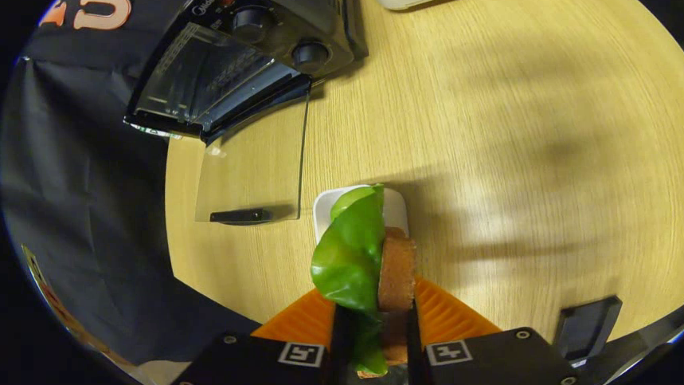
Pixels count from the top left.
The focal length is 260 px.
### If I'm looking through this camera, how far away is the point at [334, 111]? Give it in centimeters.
29.0cm

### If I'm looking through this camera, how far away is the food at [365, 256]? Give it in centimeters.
11.4cm

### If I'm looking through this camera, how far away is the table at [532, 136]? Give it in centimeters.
17.0cm

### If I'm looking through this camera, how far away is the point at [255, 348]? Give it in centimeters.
7.0cm

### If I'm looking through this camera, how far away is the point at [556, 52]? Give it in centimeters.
14.4cm

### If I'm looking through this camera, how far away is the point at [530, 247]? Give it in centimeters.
17.2cm

